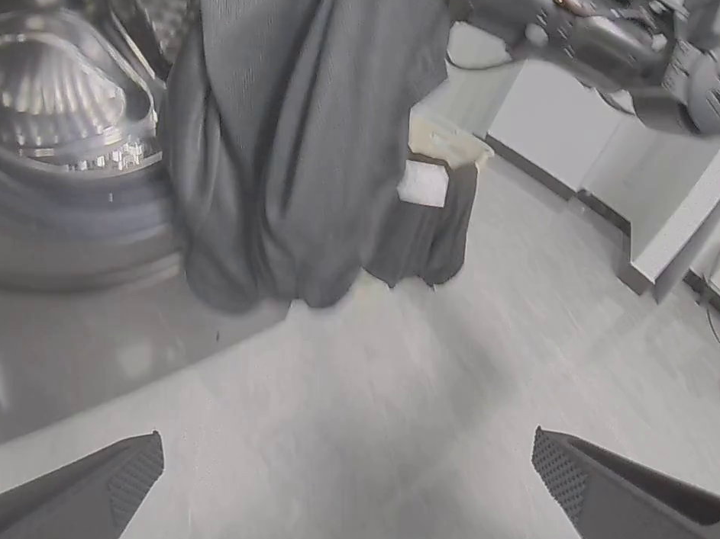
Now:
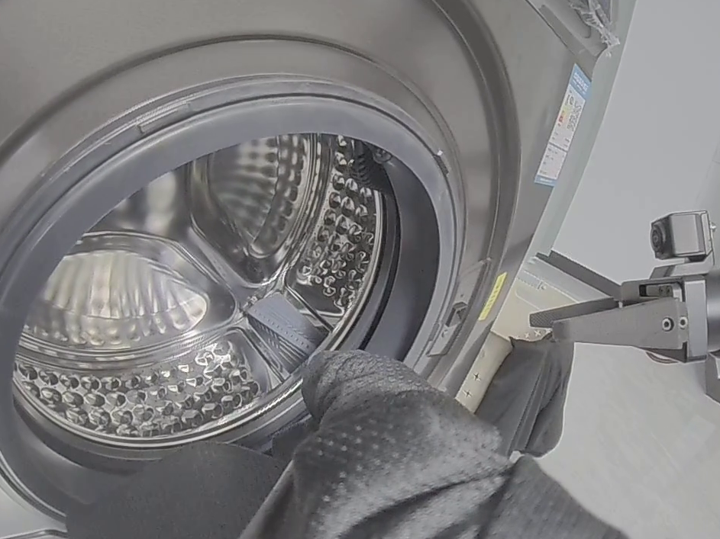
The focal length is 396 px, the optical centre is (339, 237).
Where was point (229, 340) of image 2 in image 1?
[145, 140]
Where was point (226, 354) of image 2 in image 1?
[139, 148]
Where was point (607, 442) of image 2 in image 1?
[514, 292]
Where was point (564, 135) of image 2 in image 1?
out of view
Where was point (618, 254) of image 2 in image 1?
[550, 141]
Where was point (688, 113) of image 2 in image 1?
hidden
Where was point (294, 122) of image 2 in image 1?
out of view
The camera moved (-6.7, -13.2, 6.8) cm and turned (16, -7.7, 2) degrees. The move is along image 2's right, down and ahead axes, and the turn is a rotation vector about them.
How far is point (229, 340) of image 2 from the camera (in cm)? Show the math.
Same point in image 1: (145, 140)
Lens distortion: too large to triangulate
Depth by eye ~ 56.8 cm
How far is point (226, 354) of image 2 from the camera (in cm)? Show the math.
Same point in image 1: (139, 148)
Lens distortion: too large to triangulate
Depth by eye ~ 54.9 cm
